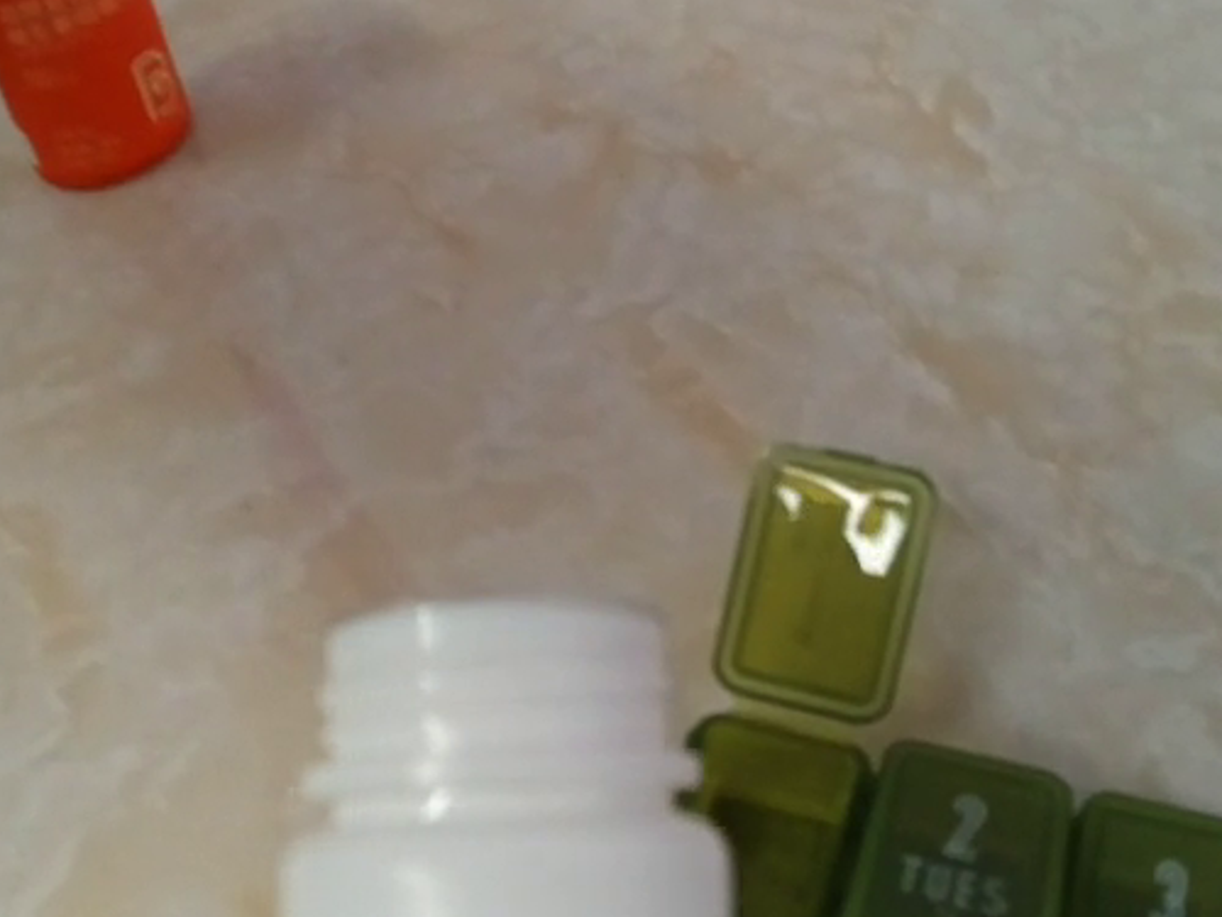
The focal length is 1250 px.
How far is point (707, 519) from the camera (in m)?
0.24
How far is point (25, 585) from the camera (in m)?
0.26
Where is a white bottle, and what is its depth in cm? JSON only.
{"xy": [499, 773], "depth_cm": 7.8}
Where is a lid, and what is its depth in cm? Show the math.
Location: (837, 524)
Edge pixels: (797, 707), (852, 456)
Size in the image = √((852 - 797)² + (707 - 456)²) = 257 px
Actual size ≈ 4.0 cm
Depth = focal length · actual size / size in the image = 1250 · 4.0 / 257 = 19.5 cm
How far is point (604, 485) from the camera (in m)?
0.25
